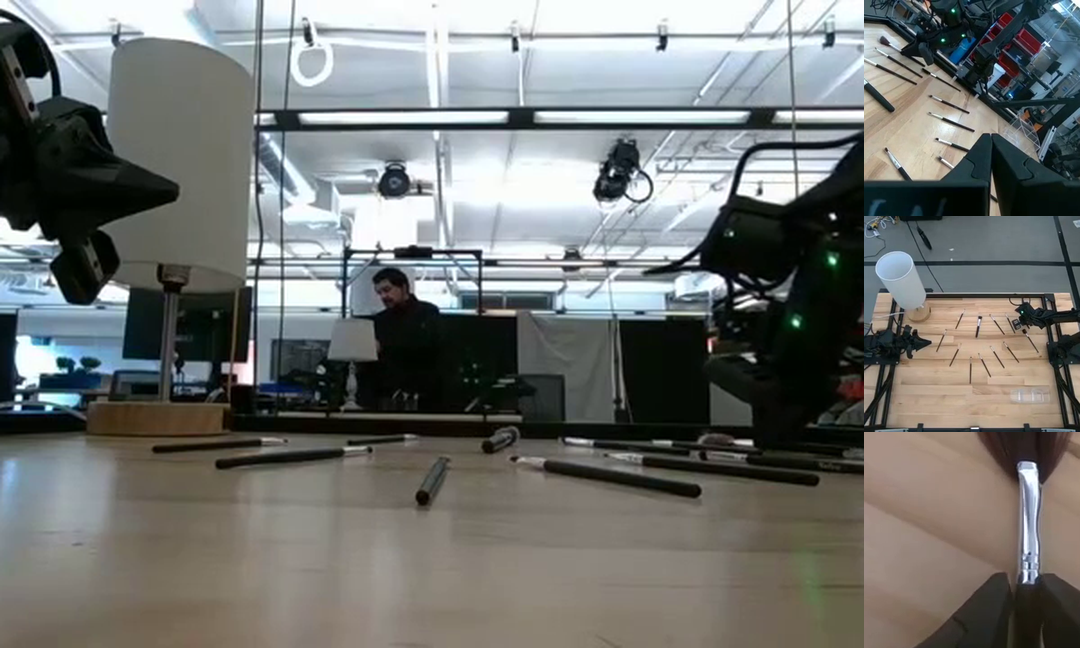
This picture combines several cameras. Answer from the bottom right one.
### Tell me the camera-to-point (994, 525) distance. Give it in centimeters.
It's about 9.8 cm away.

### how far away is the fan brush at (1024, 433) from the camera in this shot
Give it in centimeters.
Somewhere near 10.0 cm.

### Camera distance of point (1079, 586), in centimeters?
Estimated at 9.8 cm.

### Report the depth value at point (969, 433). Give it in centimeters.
Roughly 10.0 cm.

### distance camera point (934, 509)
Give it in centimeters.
That's 9.7 cm.

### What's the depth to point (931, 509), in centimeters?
It's 9.7 cm away.

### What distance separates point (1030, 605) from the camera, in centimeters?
Looks like 9.6 cm.

